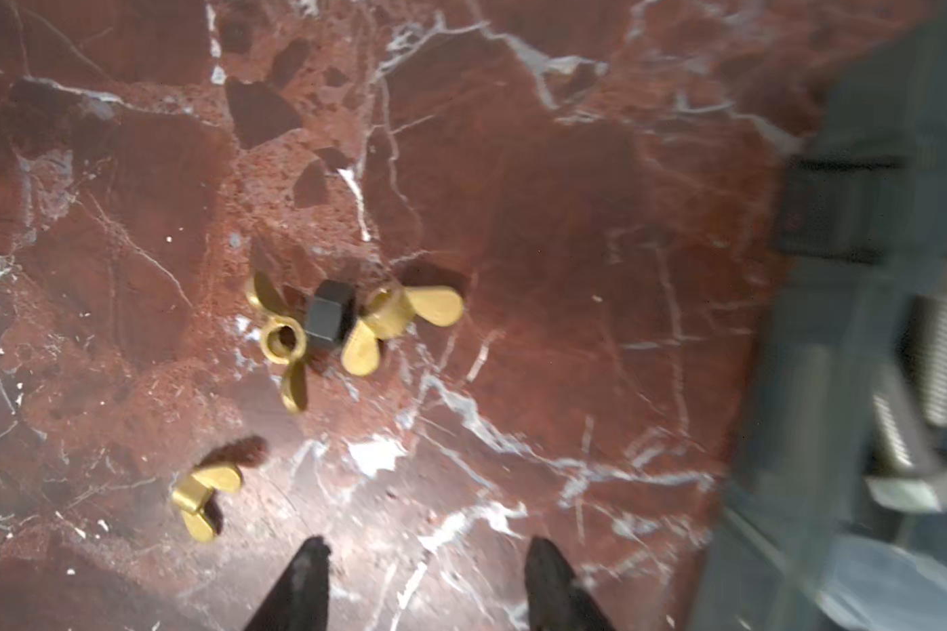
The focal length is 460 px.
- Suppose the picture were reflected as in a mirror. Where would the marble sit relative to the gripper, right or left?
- Right
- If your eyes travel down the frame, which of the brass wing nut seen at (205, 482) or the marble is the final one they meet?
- The brass wing nut
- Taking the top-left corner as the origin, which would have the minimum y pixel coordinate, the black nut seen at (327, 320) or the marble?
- The marble
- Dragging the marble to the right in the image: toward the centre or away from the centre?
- Toward the centre
